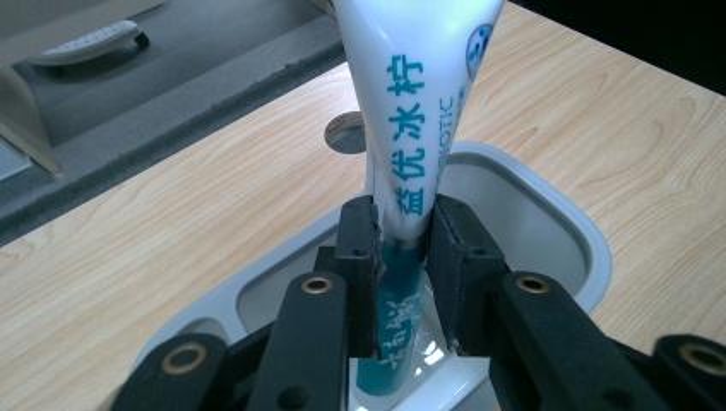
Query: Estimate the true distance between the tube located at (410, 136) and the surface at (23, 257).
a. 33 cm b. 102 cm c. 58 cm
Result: a.
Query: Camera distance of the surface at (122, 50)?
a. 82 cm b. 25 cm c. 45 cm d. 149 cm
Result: d.
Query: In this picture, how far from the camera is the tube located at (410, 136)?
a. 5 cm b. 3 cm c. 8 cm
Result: c.
